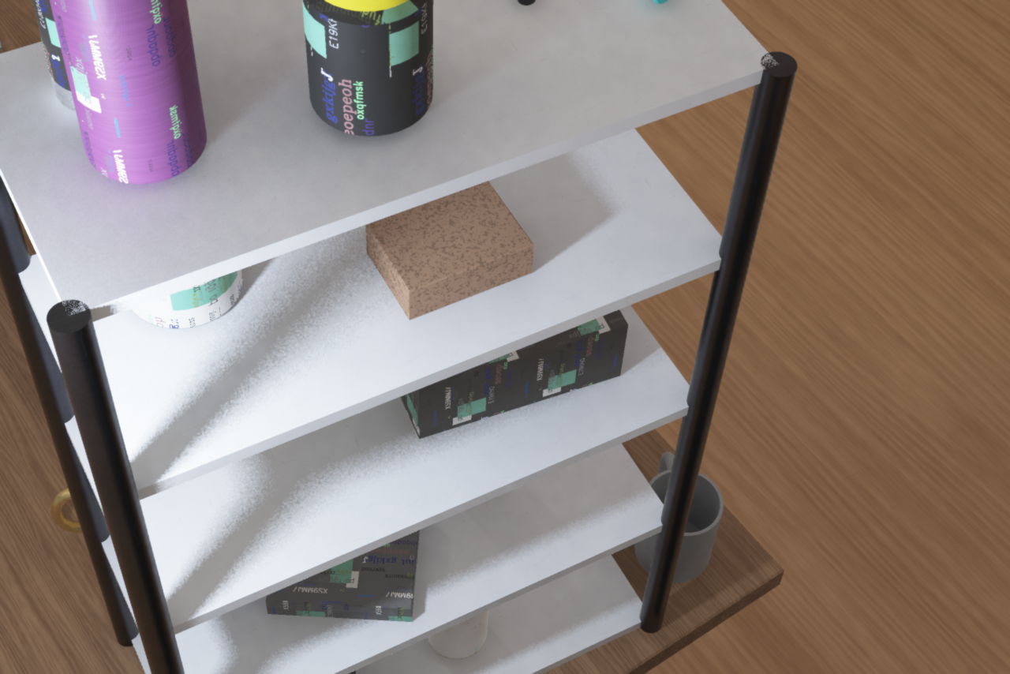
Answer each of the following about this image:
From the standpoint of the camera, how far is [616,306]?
3.353ft

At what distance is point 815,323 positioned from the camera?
8.936ft

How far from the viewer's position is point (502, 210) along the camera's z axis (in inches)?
40.23

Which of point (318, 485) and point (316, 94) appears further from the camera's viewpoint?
point (318, 485)

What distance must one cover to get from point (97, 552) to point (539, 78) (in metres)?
0.601

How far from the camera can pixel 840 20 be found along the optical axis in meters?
3.210

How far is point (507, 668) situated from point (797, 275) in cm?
153.2

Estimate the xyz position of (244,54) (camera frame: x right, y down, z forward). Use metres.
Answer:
(-0.147, -0.159, 0.903)

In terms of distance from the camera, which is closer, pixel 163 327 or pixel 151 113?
pixel 151 113

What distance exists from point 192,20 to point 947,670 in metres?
1.764

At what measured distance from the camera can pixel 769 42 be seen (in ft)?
10.371

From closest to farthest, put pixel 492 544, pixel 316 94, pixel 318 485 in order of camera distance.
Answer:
pixel 316 94
pixel 318 485
pixel 492 544

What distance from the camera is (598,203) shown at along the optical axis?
1.068m

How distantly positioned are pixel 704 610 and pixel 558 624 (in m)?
0.136

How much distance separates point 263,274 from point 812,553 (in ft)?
5.241

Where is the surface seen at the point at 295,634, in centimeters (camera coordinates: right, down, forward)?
(-16.0, 22.7, 122.7)

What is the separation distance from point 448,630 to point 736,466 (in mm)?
1250

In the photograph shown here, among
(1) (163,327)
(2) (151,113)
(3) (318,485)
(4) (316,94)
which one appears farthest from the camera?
(3) (318,485)

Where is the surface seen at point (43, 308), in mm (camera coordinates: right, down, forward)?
(-286, -17, 995)

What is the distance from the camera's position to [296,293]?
1010 millimetres

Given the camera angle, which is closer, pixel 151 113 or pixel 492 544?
pixel 151 113

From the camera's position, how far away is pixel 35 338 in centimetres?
106.2

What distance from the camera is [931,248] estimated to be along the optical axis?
2840mm
